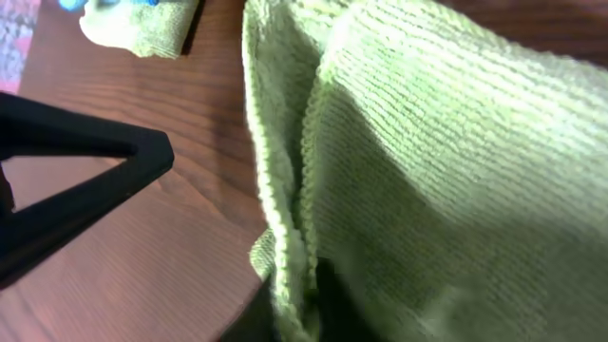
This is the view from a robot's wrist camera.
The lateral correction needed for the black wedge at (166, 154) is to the left.
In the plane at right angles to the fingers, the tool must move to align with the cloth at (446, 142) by 5 centimetres right and 3 centimetres up.
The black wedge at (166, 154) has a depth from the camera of 13 centimetres.
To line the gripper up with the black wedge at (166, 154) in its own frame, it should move 6 centimetres left and 2 centimetres up.
